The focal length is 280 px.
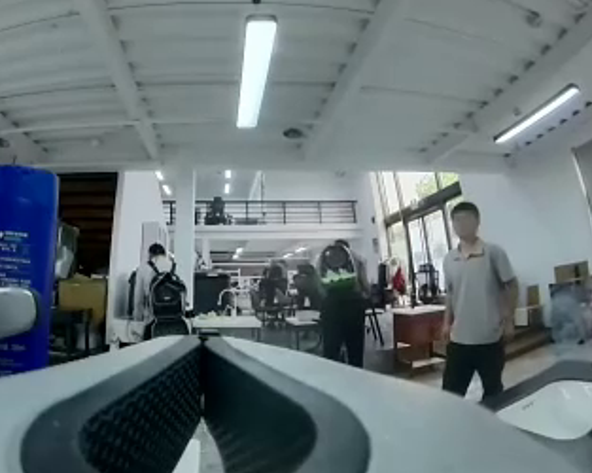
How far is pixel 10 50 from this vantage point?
45.97 inches

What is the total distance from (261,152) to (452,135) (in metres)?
2.542

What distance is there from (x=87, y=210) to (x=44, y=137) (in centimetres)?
153.0

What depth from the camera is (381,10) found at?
160.8 cm

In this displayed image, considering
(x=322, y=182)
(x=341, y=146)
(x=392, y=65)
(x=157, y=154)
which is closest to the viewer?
(x=392, y=65)

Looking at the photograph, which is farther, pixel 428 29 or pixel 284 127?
pixel 284 127

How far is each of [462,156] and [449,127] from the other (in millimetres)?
1088

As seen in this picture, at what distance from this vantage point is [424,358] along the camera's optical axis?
3676mm

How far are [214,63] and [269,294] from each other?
4182mm

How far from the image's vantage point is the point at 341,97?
7.971 feet

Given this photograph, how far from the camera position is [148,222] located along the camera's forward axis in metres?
4.104

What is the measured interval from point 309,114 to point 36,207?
3119 millimetres

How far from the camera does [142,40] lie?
61.36 inches

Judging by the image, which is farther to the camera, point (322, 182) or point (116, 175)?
point (322, 182)

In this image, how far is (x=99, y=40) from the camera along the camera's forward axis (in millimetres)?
1296

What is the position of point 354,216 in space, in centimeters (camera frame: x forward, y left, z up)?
(622.2, -123.8, 40.3)

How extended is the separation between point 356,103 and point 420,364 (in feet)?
10.091

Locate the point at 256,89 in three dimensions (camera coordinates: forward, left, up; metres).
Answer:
(1.925, 0.247, 1.067)

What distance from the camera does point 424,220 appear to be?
644.2 cm

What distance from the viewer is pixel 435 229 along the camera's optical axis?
20.617ft

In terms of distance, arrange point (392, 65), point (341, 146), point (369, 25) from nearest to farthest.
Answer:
point (369, 25) → point (392, 65) → point (341, 146)

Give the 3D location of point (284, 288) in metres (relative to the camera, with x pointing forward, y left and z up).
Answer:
(5.357, 0.190, -0.956)

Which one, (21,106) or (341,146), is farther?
(341,146)
